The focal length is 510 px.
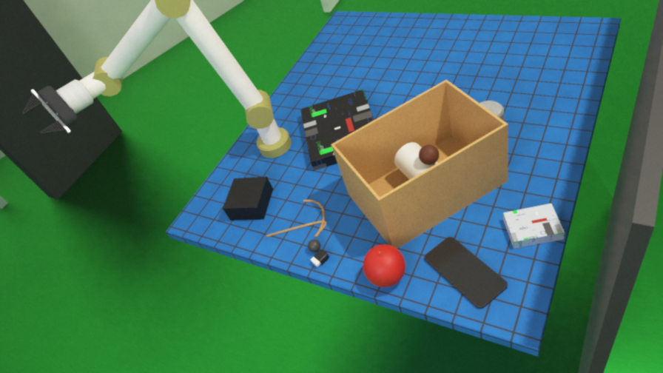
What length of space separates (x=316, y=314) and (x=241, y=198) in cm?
86.1

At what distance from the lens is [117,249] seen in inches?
96.20

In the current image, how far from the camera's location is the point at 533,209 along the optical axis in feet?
3.35

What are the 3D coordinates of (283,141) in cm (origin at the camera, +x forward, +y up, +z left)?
(134.4, 11.9, 12.7)

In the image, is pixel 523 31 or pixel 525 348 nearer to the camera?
pixel 525 348

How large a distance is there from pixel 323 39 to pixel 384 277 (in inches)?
38.97

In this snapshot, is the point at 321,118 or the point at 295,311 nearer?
the point at 321,118

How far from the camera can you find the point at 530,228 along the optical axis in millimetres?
994

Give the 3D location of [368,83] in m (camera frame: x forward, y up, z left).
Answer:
(1.471, 0.298, -0.106)

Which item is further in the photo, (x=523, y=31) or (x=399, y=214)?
(x=523, y=31)

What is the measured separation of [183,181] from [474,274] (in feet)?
6.51

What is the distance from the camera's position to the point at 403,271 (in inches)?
38.84

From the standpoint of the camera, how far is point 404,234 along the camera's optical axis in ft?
3.46

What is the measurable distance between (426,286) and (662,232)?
4.159 ft

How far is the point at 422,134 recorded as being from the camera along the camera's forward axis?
1.19 meters

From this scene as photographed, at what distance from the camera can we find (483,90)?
1326 mm

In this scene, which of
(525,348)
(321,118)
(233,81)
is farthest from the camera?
(321,118)

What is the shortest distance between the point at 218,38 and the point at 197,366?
4.287 ft

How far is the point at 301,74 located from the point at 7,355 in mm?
1795

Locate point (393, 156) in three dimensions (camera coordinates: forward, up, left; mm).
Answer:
(1190, 70, -145)

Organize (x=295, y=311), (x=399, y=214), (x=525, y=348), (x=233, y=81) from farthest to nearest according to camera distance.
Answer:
(x=295, y=311) > (x=233, y=81) > (x=399, y=214) > (x=525, y=348)

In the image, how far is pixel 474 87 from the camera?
1343mm

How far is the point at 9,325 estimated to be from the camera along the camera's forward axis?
7.536 ft
